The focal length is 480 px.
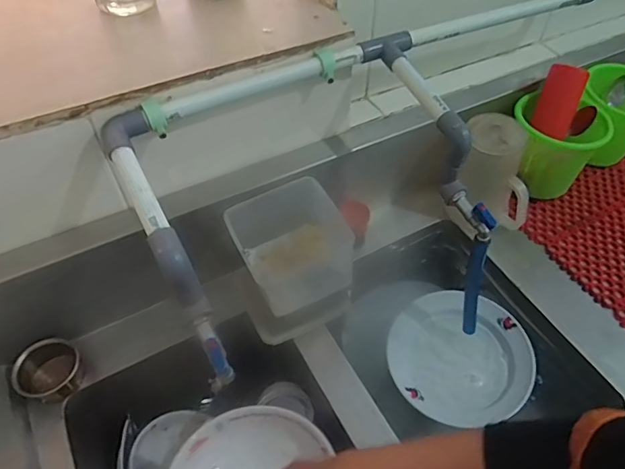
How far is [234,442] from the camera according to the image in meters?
0.529

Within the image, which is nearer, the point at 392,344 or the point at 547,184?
the point at 392,344

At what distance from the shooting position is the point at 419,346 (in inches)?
27.99

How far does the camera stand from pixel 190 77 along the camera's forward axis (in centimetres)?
54.1

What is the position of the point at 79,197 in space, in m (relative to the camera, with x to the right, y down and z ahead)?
(-0.277, -0.045, 0.597)

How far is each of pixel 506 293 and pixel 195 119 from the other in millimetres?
526

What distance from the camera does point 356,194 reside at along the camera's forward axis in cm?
83.3

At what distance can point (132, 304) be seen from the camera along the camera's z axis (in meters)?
0.697

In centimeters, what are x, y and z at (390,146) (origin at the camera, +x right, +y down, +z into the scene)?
(12.1, -13.5, 73.1)

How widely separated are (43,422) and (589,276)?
0.794m

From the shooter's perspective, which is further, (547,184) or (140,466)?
(547,184)

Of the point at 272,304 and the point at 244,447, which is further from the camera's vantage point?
the point at 272,304

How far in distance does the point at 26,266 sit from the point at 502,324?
0.653 m

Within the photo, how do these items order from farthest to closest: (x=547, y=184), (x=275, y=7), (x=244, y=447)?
(x=547, y=184) > (x=275, y=7) > (x=244, y=447)

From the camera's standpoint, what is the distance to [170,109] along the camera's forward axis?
543 millimetres

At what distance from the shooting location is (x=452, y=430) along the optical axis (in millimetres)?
627

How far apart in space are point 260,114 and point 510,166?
37.5cm

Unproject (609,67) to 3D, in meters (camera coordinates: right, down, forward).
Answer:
(0.535, -0.301, 0.824)

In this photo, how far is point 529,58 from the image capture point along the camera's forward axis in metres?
0.833

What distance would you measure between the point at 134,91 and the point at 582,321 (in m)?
0.666

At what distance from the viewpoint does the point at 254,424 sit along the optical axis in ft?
1.796

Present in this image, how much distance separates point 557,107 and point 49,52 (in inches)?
29.19

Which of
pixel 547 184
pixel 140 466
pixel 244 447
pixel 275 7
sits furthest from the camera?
pixel 547 184
